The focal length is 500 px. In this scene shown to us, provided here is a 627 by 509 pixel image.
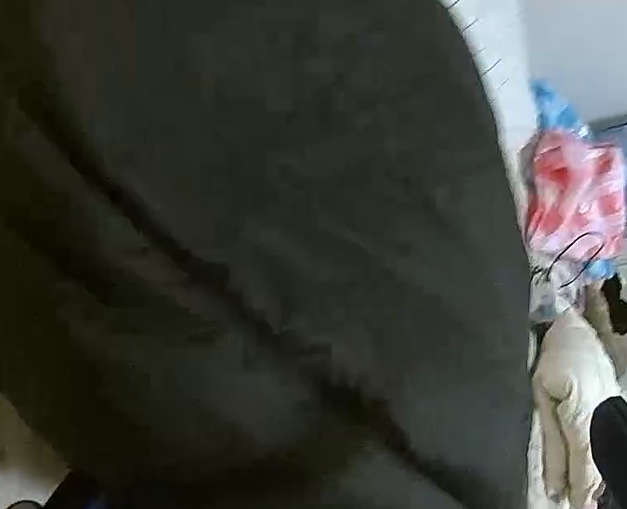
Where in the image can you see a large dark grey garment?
(219, 176)

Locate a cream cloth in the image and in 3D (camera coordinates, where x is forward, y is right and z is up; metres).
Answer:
(572,398), at (0.738, 0.426, -0.241)

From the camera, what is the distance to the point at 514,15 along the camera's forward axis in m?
1.002

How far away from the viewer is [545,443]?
2.533ft

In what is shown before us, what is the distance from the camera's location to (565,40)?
1154 millimetres

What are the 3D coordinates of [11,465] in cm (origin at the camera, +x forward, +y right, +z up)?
(12.0, -9.1, -6.0)

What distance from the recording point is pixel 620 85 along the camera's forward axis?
1206mm

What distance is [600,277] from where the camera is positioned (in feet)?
3.856

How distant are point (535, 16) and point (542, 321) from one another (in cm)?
79.3

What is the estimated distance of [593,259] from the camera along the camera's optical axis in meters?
1.098

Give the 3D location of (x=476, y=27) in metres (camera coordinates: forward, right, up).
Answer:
(0.787, 0.273, 0.400)

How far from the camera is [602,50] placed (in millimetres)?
1138

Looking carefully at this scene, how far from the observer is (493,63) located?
84.7cm

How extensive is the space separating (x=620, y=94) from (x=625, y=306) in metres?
0.808

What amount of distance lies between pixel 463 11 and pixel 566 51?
63.0cm
